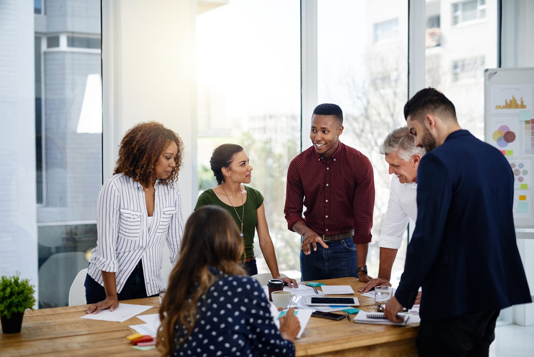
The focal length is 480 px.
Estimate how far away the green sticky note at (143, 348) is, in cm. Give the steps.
Edge pixels: (131, 347), (155, 347)
Real size: about 8.4 cm
Size in the image = 155 - 131 = 24 px
Depth = focal length * real size / size in the image = 480 * 8.4 / 24 = 168.0 cm
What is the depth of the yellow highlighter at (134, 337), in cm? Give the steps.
Edge pixels: (127, 339), (140, 334)
Real size: about 5.3 cm
Size in the image = sqrt((140 - 127)^2 + (339 - 334)^2) = 14 px
Depth = focal length * real size / size in the image = 480 * 5.3 / 14 = 181.7 cm
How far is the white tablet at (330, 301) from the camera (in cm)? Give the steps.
Edge pixels: (306, 301), (358, 301)
Real size: about 24.3 cm
Size in the image = 358 - 306 = 52 px
Depth = focal length * real size / size in the image = 480 * 24.3 / 52 = 224.3 cm
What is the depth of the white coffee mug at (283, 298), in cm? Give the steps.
Edge pixels: (271, 299), (296, 299)
Real size: about 10.5 cm
Size in the image = 296 - 271 = 25 px
Depth = focal length * real size / size in the image = 480 * 10.5 / 25 = 201.6 cm
